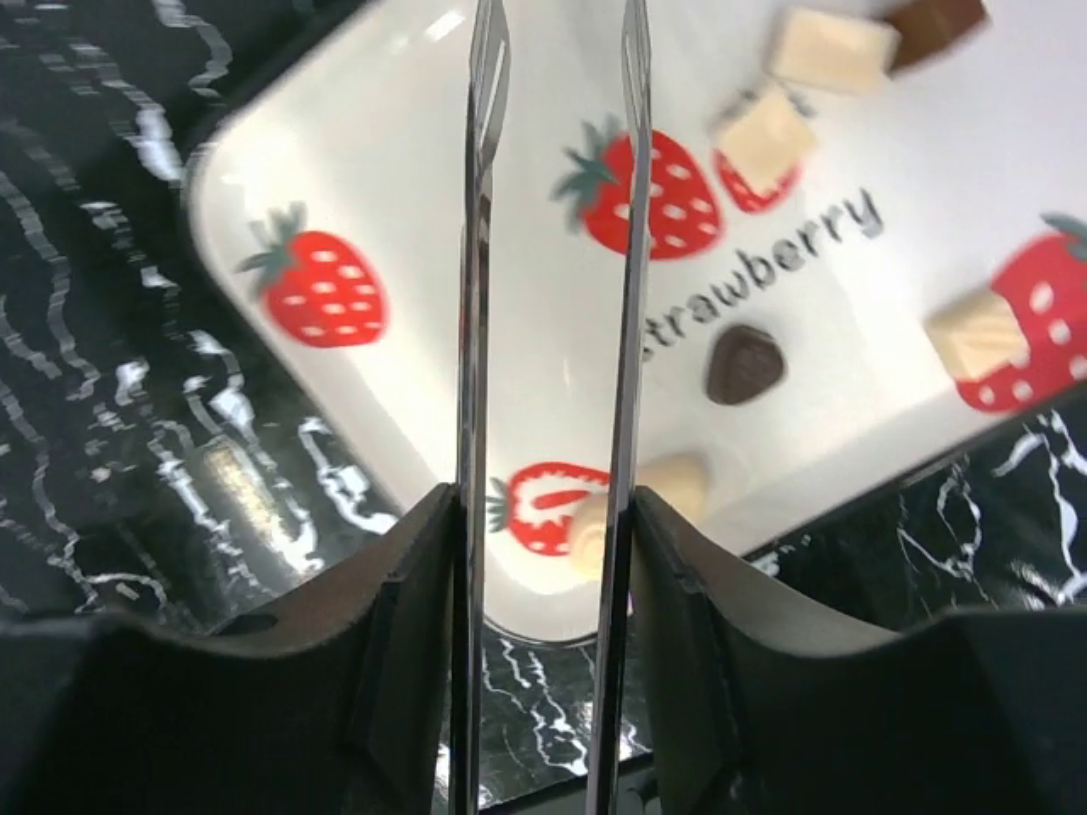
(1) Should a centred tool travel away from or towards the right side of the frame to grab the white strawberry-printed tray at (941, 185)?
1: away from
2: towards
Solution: 2: towards
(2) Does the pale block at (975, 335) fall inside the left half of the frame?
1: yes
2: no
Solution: 2: no
